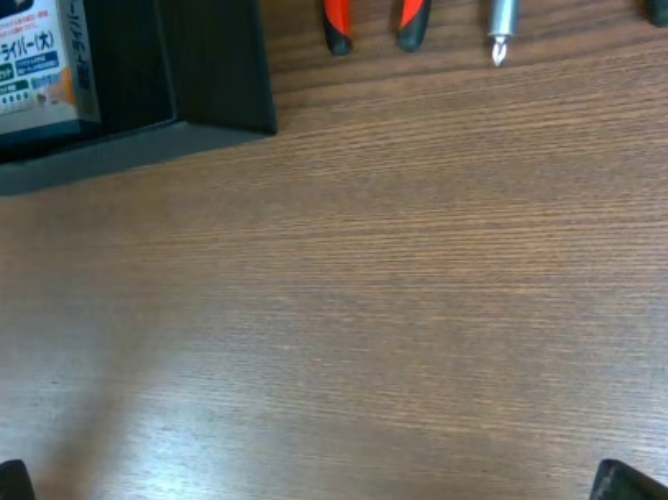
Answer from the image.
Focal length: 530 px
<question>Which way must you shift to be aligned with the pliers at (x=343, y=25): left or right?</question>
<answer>right</answer>
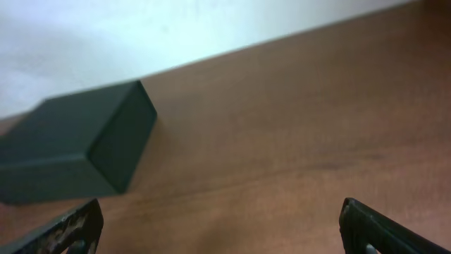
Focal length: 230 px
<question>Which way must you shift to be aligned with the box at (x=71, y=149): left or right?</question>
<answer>left</answer>
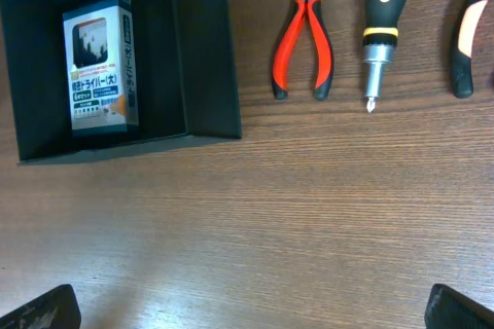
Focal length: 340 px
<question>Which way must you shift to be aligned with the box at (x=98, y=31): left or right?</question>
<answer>left</answer>
